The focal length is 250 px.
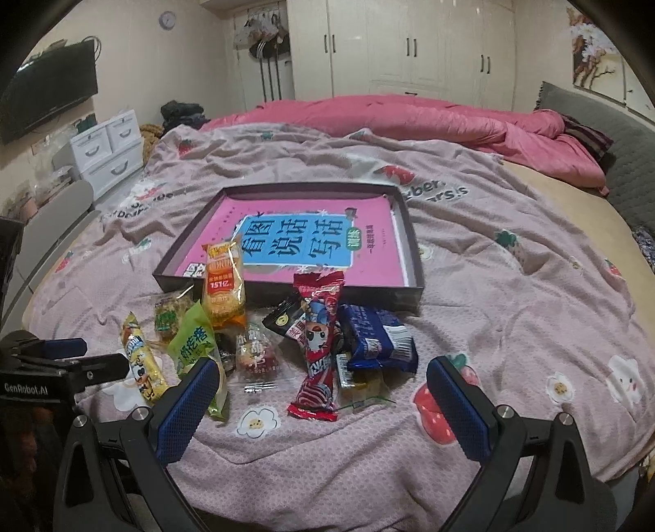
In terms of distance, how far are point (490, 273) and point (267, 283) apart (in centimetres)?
25.7

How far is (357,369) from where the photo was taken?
168 millimetres

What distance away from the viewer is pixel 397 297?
0.752 feet

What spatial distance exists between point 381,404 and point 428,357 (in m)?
0.060

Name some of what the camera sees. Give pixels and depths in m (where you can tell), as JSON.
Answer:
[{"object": "blue title panel", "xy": [295, 242], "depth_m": 0.320}, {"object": "small clear-wrapped green-label packet", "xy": [170, 315]}, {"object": "pink strawberry-print blanket", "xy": [512, 327], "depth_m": 0.204}, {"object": "black sachet", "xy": [285, 317], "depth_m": 0.209}, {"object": "green pouch", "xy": [195, 344], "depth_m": 0.186}, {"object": "orange-and-yellow cracker pack", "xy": [223, 287], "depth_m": 0.203}]

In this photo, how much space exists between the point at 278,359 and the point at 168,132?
835mm

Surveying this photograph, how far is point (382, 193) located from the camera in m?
0.380

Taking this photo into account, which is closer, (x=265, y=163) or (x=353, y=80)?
(x=265, y=163)

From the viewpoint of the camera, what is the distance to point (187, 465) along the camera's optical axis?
5.78 inches

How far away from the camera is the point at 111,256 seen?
1.081 feet

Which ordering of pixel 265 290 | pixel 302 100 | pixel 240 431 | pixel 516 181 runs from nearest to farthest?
pixel 240 431
pixel 265 290
pixel 516 181
pixel 302 100

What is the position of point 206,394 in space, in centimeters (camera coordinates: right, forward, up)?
(-5.1, 9.2, -4.6)

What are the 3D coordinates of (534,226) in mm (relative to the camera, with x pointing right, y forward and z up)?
(341, 294, 97)

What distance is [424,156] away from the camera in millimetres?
486

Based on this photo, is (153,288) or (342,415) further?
(153,288)

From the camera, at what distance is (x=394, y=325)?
0.199 meters

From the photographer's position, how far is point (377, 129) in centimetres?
64.0

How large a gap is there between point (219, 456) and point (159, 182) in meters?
0.663
